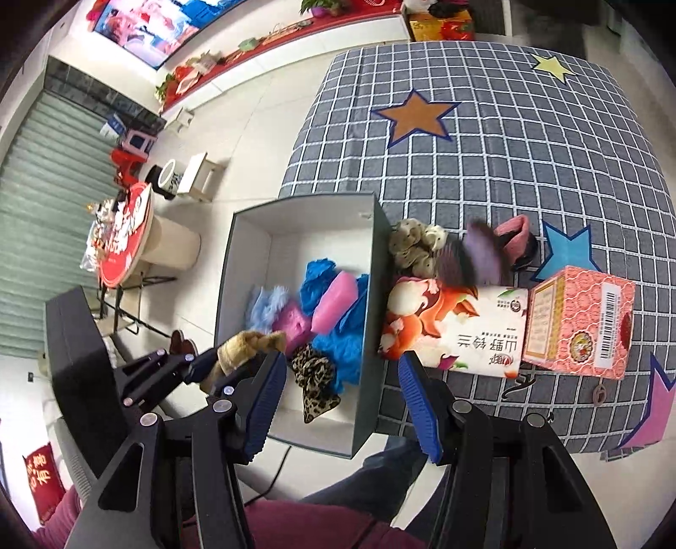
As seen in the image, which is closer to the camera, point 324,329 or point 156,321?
point 324,329

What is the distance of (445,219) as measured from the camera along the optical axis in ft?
1.047

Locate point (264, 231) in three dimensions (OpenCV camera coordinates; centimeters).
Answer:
(-12.2, -9.0, 39.6)

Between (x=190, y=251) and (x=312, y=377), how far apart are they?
4.523ft

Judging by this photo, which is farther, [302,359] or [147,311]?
[147,311]

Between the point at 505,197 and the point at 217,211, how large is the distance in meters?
1.477

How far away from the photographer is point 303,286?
339 millimetres

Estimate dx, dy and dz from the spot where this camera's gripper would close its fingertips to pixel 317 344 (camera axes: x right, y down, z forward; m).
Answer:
(-0.030, 0.033, 0.187)

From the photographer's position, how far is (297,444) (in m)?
0.247

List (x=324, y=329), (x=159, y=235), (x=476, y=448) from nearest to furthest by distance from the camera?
1. (x=476, y=448)
2. (x=324, y=329)
3. (x=159, y=235)

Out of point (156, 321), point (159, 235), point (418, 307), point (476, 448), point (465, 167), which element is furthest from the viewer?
point (156, 321)

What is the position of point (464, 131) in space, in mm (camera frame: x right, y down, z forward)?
(194, -246, 321)

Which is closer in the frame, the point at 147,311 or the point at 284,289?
the point at 284,289

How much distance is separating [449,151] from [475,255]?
0.208 meters

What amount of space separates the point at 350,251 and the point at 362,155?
17.0 cm

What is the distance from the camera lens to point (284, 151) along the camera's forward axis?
1.234m

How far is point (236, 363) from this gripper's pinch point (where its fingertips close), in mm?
86

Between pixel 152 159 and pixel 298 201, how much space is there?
3337mm

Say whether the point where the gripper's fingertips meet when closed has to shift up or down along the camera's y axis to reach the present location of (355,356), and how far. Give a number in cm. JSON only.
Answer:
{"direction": "down", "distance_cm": 3.9}

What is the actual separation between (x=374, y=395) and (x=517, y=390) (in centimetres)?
17.8

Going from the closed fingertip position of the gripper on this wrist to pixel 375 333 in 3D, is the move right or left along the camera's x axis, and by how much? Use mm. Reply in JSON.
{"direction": "right", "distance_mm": 34}

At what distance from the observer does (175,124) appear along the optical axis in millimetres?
1925

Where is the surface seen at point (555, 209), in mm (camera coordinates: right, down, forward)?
(292, -108, 254)

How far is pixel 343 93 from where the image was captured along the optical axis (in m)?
0.422

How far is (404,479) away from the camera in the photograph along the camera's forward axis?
1.422ft

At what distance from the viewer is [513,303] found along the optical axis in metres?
0.217

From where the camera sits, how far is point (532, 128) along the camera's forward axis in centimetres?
27.3
